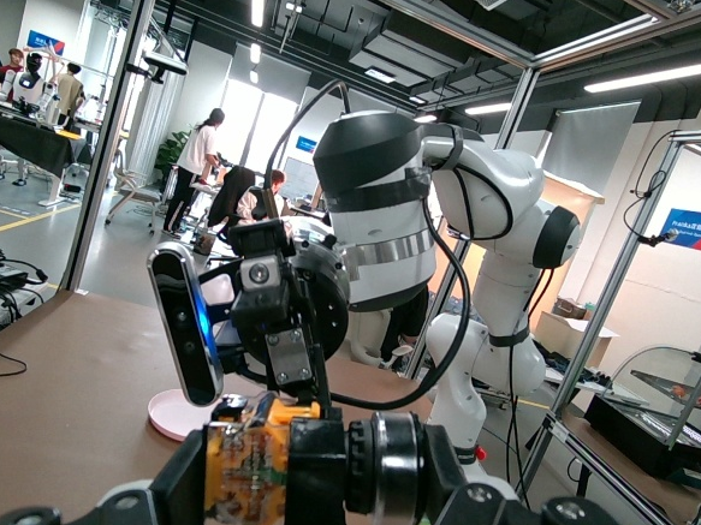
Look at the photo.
The depth of the surface at (x=73, y=252) minus the depth of the surface at (x=316, y=260) comes out to 1.012 metres.
The surface at (x=93, y=346) appears at a camera distance of 1.149 metres.
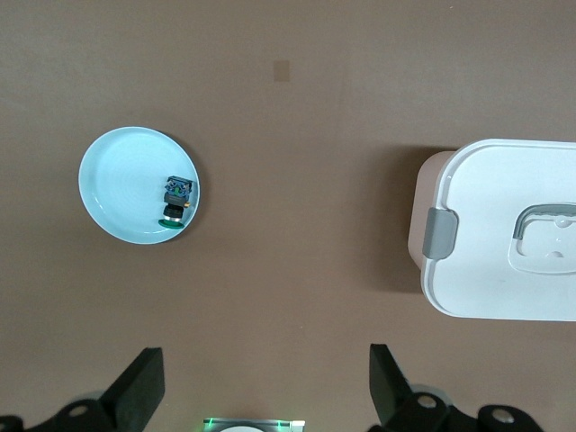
The surface at (x=330, y=101) appears at a camera distance of 0.533 metres.
